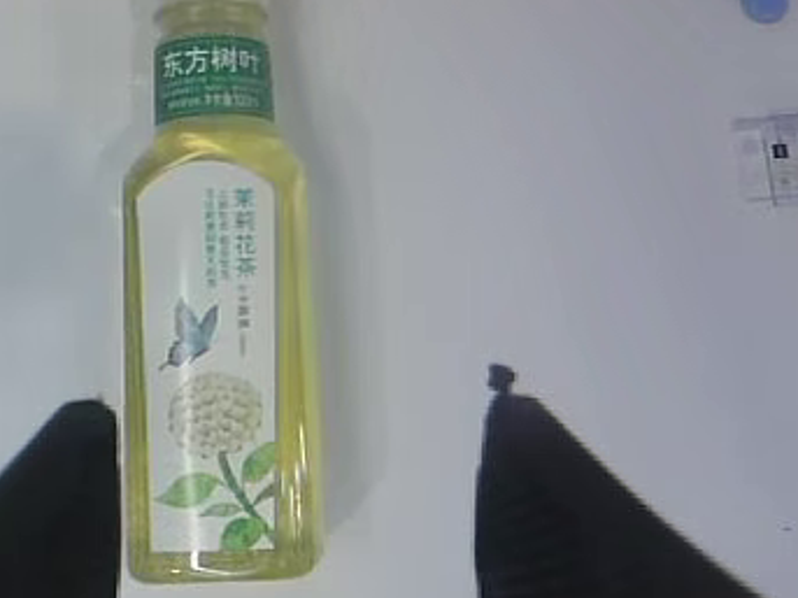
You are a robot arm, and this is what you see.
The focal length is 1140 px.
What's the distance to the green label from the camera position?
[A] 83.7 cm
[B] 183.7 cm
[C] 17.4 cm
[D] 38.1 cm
D
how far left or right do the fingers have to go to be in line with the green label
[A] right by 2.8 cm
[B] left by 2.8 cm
B
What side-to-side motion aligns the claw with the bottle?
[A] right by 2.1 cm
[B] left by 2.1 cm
B
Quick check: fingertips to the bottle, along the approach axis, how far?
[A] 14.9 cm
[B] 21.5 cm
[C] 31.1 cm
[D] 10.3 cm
B
